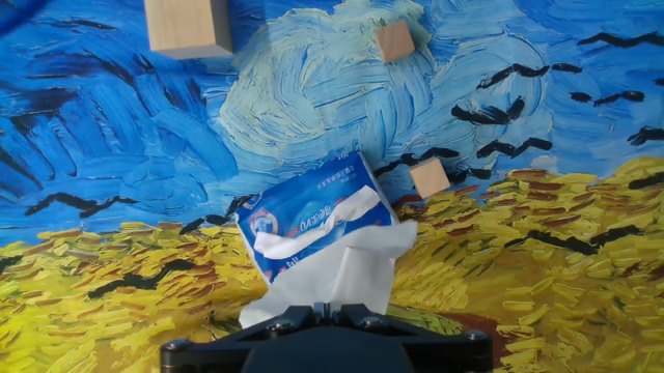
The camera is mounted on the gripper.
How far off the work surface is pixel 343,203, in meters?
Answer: 0.065 m.
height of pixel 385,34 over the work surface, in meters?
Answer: 0.027 m.
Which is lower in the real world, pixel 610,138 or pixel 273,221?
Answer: Pixel 610,138.
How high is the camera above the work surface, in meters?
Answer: 0.477 m.
